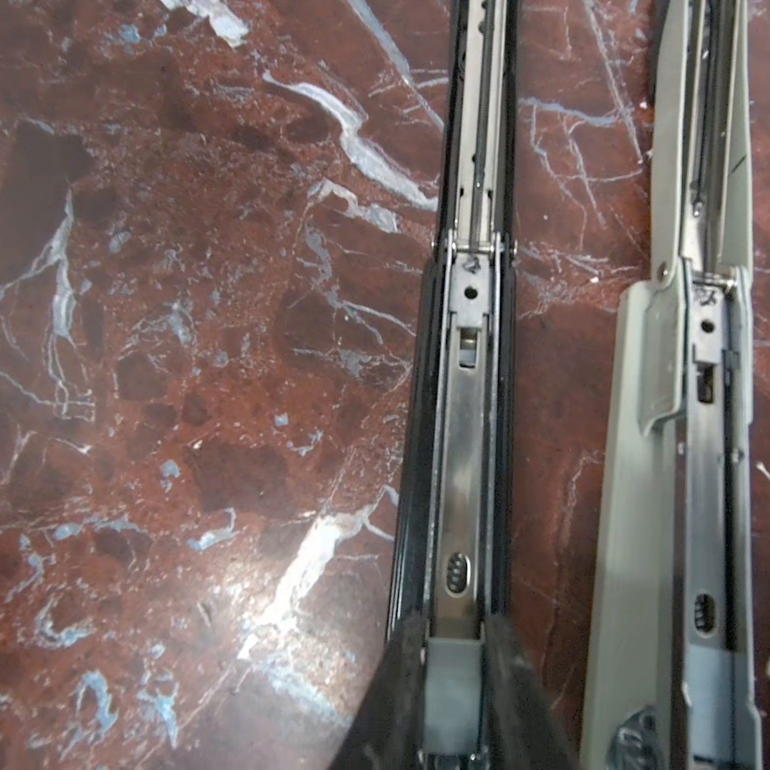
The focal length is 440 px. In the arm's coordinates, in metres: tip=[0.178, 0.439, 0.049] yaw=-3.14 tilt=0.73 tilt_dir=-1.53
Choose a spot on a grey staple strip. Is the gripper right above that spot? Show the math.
Grey staple strip: at (452, 672)
Spot straight below the gripper: (442, 635)
Error right in the image ≈ 0.002 m
Error up in the image ≈ -0.005 m
Image right, in the arm's axes = (cos(yaw), sin(yaw)) = (cos(-3.14), sin(-3.14)) = (-1.000, -0.002)
Image up, in the arm's axes = (-sin(yaw), cos(yaw)) = (0.002, -1.000)
Move = error right × image right + error up × image up = 0.002 × (-1.000, -0.002) + (-0.005) × (0.002, -1.000) = (-0.002, 0.005) m
New position = tip + move = (0.178, 0.439) + (-0.002, 0.005) = (0.176, 0.444) m
Distance to move = √((-0.002)² + 0.005²) = 0.005 m
Lined up (within 0.02 m)? 0.005 < 0.02, so yes
